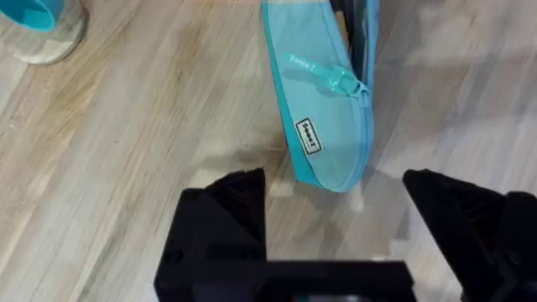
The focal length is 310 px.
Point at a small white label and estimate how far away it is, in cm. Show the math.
Location: (308, 137)
Edges: (302, 121), (315, 152)
Apparent size = √((315 − 302)² + (152 − 121)²) = 34 px
Actual size ≈ 3.2 cm
Distance = focal length × actual size / apparent size = 310 × 3.2 / 34 = 29.2 cm
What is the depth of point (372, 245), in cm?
31.6
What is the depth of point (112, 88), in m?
0.349
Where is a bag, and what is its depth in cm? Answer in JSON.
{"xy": [321, 75], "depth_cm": 24.2}
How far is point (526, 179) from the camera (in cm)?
31.2
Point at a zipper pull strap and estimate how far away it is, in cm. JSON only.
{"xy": [338, 79], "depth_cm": 23.2}
